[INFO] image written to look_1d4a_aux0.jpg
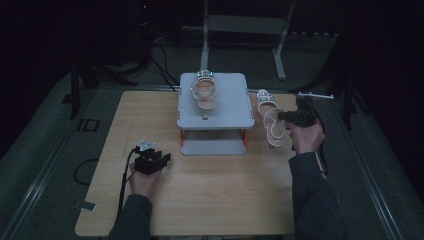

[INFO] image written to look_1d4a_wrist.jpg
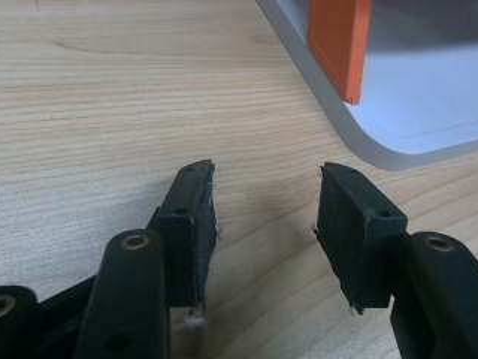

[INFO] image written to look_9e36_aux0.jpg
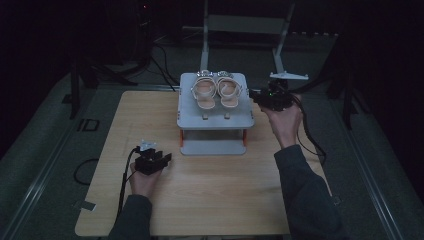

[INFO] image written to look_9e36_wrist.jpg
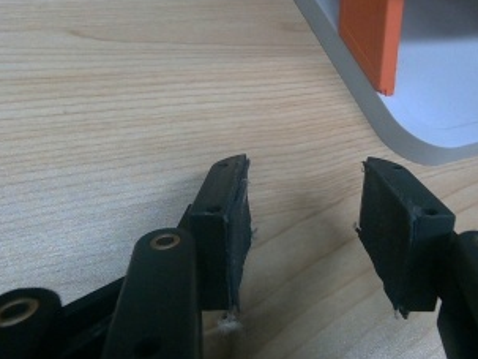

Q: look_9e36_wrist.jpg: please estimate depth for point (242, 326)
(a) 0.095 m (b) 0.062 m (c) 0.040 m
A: (a)
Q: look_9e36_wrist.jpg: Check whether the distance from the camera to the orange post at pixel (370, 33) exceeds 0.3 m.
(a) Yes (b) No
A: (b)
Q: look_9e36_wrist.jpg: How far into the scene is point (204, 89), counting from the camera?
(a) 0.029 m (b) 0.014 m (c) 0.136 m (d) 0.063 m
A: (c)
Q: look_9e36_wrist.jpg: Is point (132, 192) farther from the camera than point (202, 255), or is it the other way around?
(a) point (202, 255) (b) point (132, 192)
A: (b)
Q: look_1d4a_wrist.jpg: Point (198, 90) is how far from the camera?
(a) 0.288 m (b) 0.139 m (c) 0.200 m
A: (b)
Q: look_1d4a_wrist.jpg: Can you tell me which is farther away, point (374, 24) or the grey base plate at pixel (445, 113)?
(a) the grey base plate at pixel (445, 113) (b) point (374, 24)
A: (b)
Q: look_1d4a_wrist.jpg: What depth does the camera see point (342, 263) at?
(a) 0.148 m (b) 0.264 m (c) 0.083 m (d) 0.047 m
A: (c)
